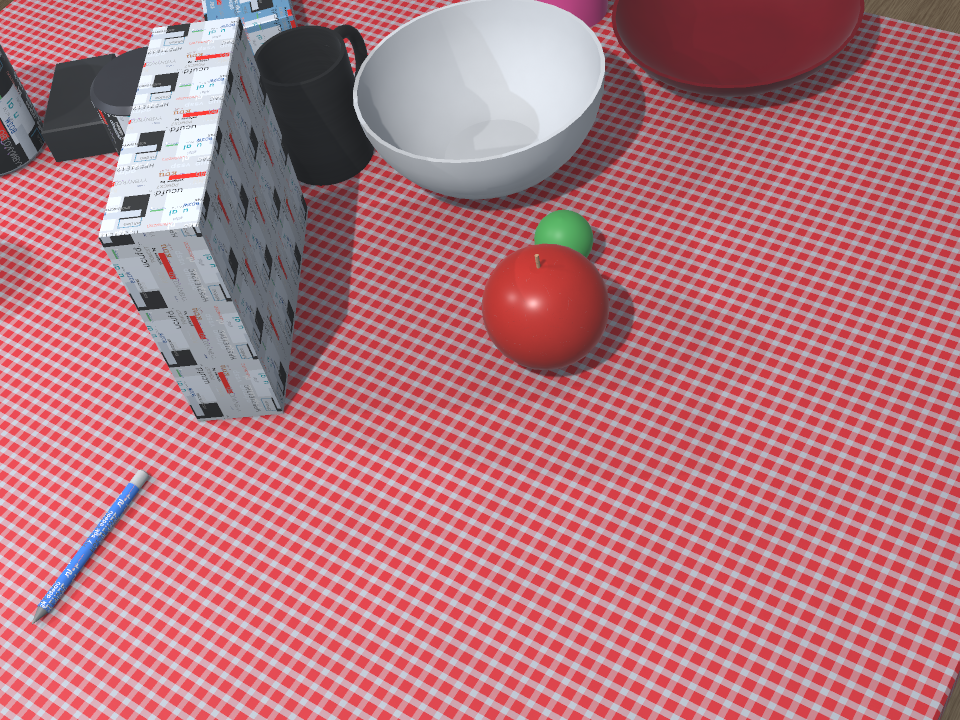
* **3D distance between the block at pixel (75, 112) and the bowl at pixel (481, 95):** 32.3 cm
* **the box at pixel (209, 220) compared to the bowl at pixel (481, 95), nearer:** the box
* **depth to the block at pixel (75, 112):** 101.7 cm
